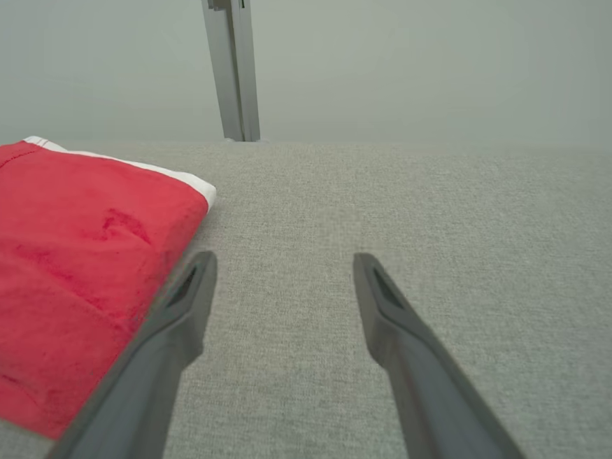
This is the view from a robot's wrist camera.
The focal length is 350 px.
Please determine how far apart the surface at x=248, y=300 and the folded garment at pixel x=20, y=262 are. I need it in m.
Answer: Around 0.118 m.
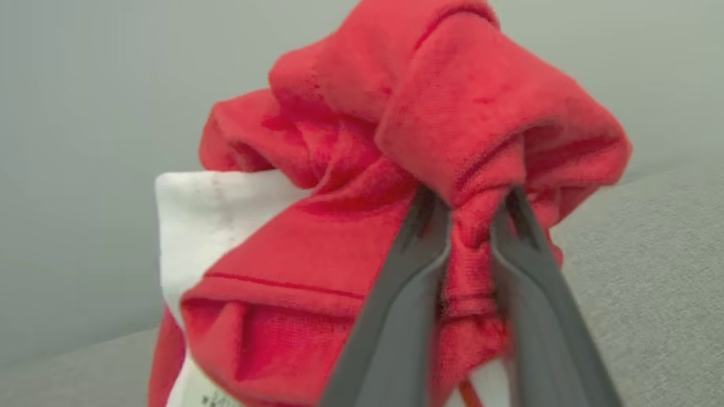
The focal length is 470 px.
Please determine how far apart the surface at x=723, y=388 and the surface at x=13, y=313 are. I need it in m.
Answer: Around 0.699 m.
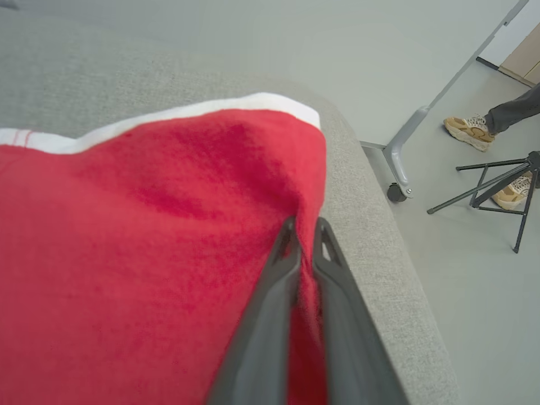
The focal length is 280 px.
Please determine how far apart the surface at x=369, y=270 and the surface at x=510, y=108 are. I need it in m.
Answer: Around 1.600 m.
